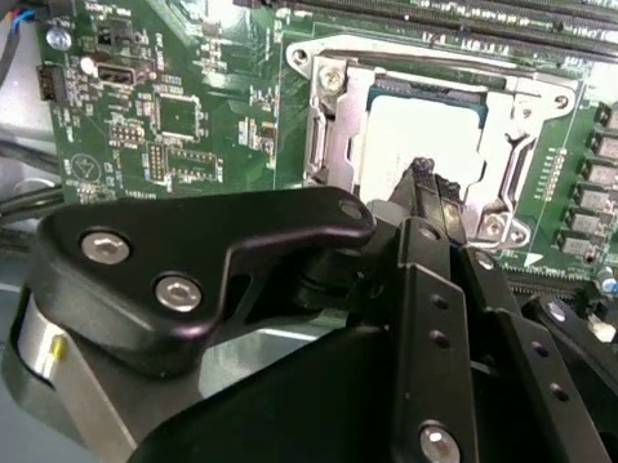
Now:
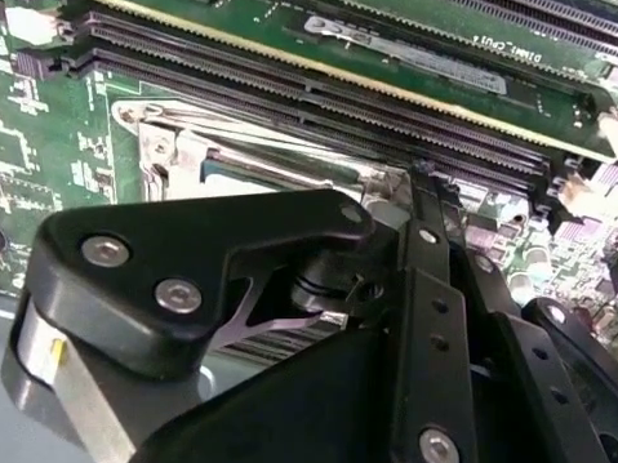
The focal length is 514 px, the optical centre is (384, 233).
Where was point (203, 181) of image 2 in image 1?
[368, 108]
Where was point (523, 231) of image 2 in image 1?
out of view
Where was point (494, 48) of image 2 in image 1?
out of view
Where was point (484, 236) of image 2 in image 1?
out of view
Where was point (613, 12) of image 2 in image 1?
out of view
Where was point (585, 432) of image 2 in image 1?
on the gripper
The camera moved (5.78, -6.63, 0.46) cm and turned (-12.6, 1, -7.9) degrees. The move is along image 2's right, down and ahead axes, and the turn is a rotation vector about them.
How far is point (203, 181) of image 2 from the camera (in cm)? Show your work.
Match in image 1: (368, 108)
Lens distortion: small
With the camera's turn undone = (368, 108) rotated by (12.6, -1, 7.9) degrees = (384, -22)
Parallax in y = -22 − 181 = -203 px
Pixels from centre = -22 − 233 = -255 px
Depth = (focal length × move down − pixels from centre × move ahead) ÷ parallax = (514 × (-6.63) − (-255) × 0.46) ÷ (-203) = (-3407.82 − (-117.3)) ÷ (-203) = -3290.52 ÷ (-203) = 16.2 cm
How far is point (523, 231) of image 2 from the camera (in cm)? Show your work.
Match in image 1: out of view, so can't triangulate
Depth by eye ≈ 16.7 cm
